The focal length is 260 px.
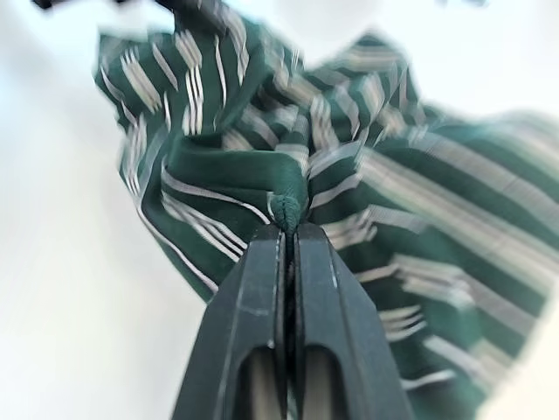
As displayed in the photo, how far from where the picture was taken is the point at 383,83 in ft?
0.522

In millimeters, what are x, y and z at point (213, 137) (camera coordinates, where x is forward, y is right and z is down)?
(141, -37, -44)

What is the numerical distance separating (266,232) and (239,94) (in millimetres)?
111

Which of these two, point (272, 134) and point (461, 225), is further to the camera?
point (272, 134)

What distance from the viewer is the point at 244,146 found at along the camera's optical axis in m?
0.146

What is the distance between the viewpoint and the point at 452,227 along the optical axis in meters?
0.101

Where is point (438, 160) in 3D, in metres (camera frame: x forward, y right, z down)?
(0.107, 0.062, -0.024)

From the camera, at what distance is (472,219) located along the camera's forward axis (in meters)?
0.102

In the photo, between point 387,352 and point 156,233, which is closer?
point 387,352

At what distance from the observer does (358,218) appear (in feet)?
0.345

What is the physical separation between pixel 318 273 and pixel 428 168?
73 millimetres

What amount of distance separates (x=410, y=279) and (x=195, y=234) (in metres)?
0.093

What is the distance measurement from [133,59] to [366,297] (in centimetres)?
20.4

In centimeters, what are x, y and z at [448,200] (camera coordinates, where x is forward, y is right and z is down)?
(10.4, 6.5, -0.8)

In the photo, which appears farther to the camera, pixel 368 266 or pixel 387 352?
pixel 368 266

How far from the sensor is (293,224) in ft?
0.328

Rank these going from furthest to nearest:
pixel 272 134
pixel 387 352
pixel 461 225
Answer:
pixel 272 134, pixel 461 225, pixel 387 352

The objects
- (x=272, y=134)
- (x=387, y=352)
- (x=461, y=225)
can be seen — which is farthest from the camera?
(x=272, y=134)

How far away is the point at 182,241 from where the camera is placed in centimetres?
12.7

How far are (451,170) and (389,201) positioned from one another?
0.028m

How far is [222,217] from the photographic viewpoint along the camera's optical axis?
0.122 meters

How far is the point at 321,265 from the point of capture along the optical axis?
6.8cm

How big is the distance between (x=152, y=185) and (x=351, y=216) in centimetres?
10.3
